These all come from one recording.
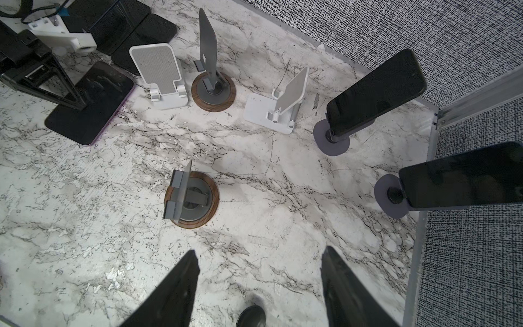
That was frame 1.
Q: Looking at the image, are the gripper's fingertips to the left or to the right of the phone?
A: Left
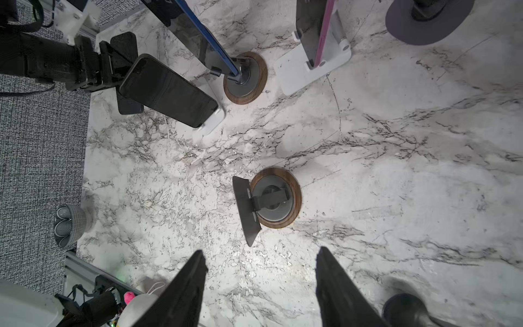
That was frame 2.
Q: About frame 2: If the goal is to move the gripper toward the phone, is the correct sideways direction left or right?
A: Left
